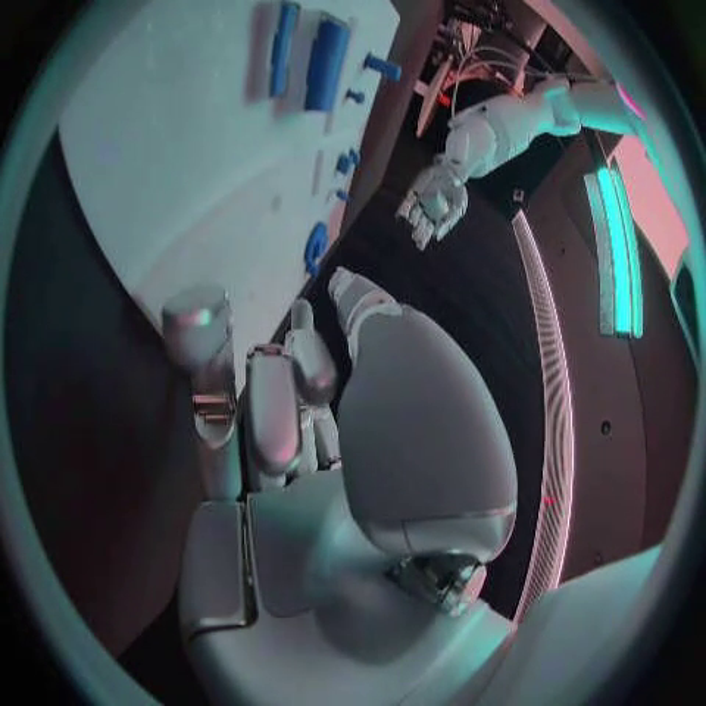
Guess how far the spot at <208, 180> is from the lens.
About 3.4 inches.
From where this photo was taken, how far away is the spot at <233, 286>?
About 6.5 inches.
Check the photo: how much farther is the spot at <294, 186> than the spot at <197, 255>?
About 2.9 inches.
Which is at a greater distance from the camera, the spot at <261, 314> or the spot at <218, 174>?
The spot at <261, 314>.
